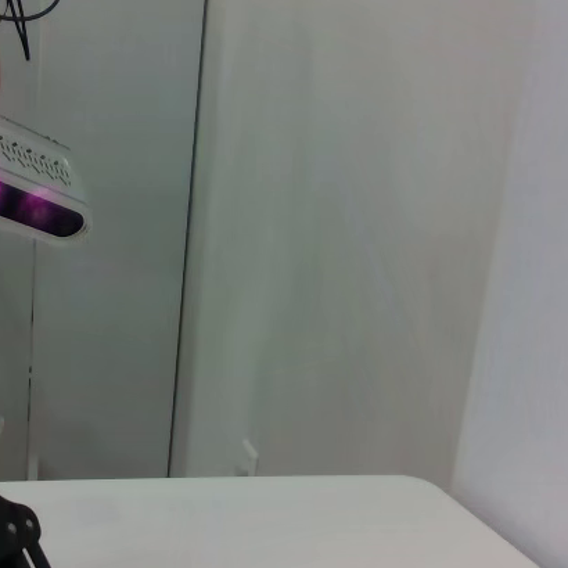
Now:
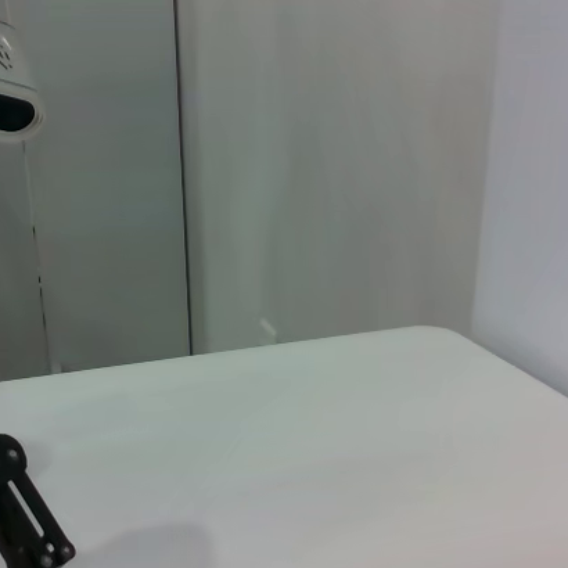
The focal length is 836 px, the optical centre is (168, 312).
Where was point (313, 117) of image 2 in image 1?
[318, 255]
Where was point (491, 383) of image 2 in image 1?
[465, 539]
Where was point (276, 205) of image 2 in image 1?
[272, 332]
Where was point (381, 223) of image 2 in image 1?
[372, 365]
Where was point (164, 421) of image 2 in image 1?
[145, 534]
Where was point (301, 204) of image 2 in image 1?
[296, 335]
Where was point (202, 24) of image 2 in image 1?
[223, 154]
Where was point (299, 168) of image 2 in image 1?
[299, 300]
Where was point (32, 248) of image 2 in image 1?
[29, 340]
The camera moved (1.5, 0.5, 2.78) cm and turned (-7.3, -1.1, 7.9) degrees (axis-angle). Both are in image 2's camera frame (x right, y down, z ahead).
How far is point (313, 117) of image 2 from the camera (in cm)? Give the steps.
Same point in image 1: (318, 255)
Lens distortion: small
Corrected for the turn = (318, 255) rotated by (7.3, 1.1, -7.9) degrees = (321, 125)
Shift in x = 321 - 313 = 8 px, too small to triangulate
Estimated depth: about 119.8 cm
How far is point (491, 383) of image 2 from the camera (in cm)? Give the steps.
Same point in image 1: (465, 539)
Lens distortion: small
Corrected for the turn = (465, 539) rotated by (7.3, 1.1, -7.9) degrees = (497, 386)
Shift in x = 497 - 491 = 6 px, too small to triangulate
Estimated depth: about 66.9 cm
